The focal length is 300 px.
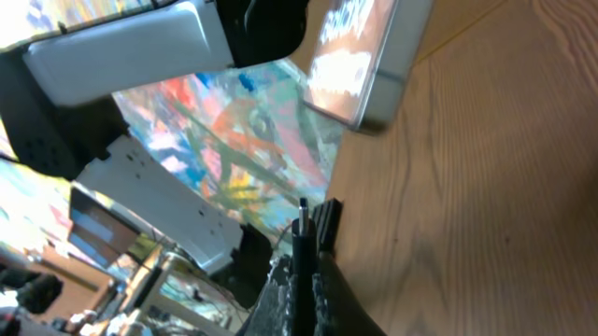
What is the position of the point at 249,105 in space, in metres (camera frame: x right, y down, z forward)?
(-0.144, -0.193, 0.951)

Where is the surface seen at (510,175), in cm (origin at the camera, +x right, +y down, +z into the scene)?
(23.8, 1.0, 33.3)

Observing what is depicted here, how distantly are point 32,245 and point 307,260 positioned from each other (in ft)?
12.45

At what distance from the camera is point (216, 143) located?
3.668 ft

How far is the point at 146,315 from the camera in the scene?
125.8cm

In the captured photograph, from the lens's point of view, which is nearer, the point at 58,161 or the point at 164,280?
the point at 58,161

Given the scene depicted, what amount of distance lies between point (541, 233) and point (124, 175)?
410 mm

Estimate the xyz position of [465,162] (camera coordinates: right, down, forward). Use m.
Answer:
(0.223, -0.005, 0.396)

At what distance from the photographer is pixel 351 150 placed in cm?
68.4

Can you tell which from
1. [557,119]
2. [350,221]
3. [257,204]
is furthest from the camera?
[257,204]

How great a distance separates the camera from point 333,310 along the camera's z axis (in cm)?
6.3

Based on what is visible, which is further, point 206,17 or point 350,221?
point 350,221

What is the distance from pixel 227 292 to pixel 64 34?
0.33m

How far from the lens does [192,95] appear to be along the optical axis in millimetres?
987

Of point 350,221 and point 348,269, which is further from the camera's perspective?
point 350,221

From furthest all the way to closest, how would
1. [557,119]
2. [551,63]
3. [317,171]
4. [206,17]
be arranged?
[317,171] > [551,63] > [557,119] > [206,17]

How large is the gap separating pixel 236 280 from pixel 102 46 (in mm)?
293

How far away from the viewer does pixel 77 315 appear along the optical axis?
2.67m

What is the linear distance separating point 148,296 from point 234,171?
669 mm

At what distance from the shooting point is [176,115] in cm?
107.0

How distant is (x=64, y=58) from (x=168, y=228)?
195 millimetres

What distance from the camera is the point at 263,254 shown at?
1.386 feet

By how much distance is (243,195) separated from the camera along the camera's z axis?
129.9cm
